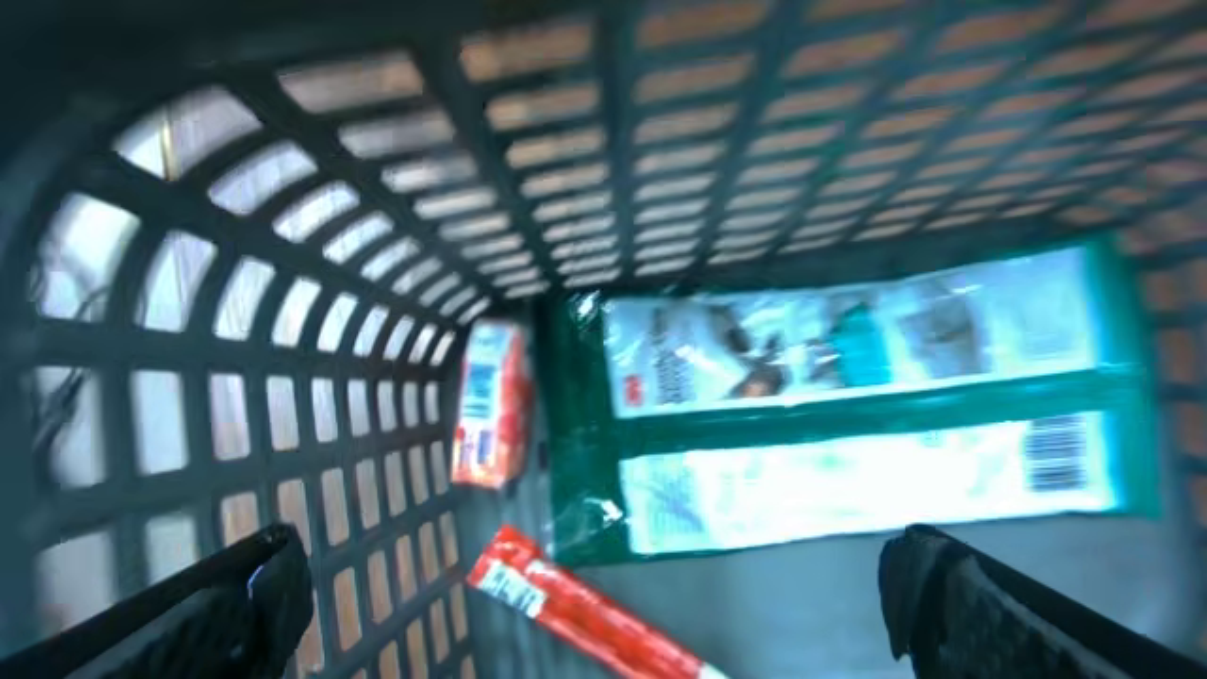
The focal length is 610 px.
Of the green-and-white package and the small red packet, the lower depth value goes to the small red packet.
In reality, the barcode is three centimetres wide.
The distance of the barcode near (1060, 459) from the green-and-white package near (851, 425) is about eleven centimetres.
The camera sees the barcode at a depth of thirty-one centimetres.
